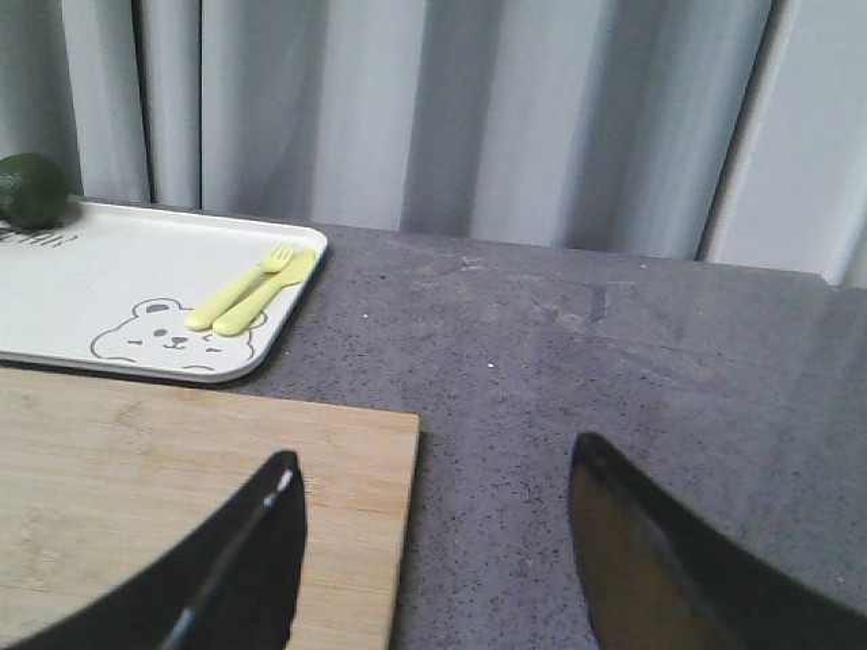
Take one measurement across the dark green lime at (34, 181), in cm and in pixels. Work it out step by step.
Real size ≈ 6.9 cm
Opposite edges: (34, 153), (34, 228)
Apparent size = 228 - 153 = 75 px
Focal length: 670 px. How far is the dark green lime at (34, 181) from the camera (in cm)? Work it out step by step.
Depth = focal length · real size / apparent size = 670 · 6.9 / 75 = 61.6 cm
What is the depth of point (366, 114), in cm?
69.7
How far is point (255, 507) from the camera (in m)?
0.091
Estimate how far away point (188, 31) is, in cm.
65.7
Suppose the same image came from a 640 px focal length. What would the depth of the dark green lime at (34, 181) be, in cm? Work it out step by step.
Depth = focal length · real size / apparent size = 640 · 6.9 / 75 = 58.9 cm
